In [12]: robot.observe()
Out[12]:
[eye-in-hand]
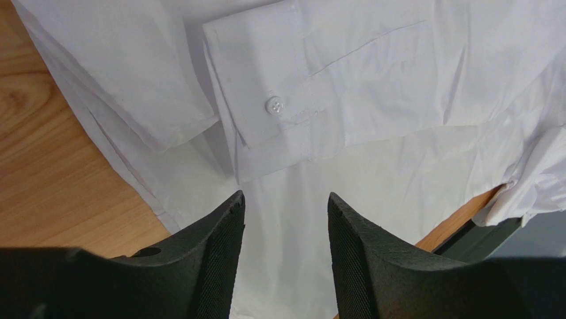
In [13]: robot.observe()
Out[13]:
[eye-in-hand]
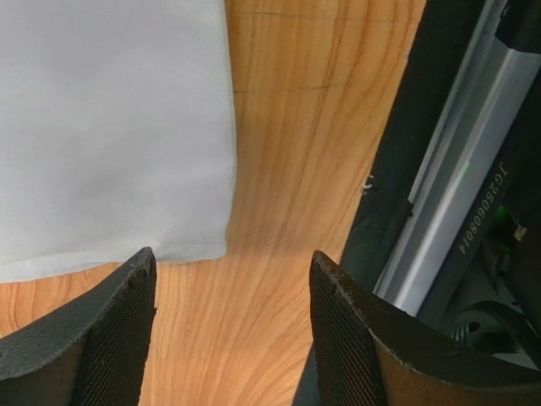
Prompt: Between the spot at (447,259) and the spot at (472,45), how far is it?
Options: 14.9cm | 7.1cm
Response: 7.1cm

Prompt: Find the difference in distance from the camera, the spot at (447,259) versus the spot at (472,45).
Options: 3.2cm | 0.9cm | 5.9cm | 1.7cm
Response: 3.2cm

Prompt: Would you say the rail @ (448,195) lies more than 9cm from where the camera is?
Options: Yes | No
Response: Yes

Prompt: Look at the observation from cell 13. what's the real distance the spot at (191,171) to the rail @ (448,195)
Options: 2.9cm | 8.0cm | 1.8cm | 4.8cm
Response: 8.0cm

